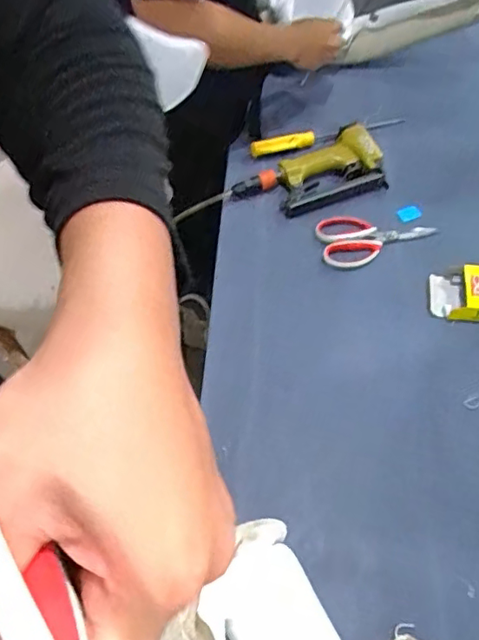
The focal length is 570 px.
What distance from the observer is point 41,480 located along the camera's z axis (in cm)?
16.9

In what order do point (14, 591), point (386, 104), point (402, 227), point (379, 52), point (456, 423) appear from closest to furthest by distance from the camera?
point (14, 591)
point (456, 423)
point (402, 227)
point (386, 104)
point (379, 52)

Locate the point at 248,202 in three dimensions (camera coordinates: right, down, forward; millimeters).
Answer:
(16, -197, 957)

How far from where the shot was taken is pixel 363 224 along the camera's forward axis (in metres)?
0.899

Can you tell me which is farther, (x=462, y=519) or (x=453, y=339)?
(x=453, y=339)

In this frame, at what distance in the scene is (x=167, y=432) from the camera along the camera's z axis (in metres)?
0.191

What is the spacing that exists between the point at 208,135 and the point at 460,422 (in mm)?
677

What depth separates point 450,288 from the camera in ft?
2.725

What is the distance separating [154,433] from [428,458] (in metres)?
0.584

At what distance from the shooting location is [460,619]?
586mm

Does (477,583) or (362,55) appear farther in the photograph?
(362,55)

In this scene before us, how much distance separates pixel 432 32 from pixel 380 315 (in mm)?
632

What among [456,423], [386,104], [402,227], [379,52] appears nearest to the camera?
[456,423]

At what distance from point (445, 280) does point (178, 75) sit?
0.534 meters

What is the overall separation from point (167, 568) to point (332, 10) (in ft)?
4.023

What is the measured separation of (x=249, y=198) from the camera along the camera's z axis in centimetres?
95.8

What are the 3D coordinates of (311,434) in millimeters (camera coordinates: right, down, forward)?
(92, 146, 716)

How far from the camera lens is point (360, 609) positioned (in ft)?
1.961

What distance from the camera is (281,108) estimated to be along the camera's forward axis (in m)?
1.137

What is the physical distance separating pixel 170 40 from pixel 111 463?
361 mm

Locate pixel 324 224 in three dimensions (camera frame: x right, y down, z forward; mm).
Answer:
(138, -153, 910)

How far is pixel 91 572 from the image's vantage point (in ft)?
0.572
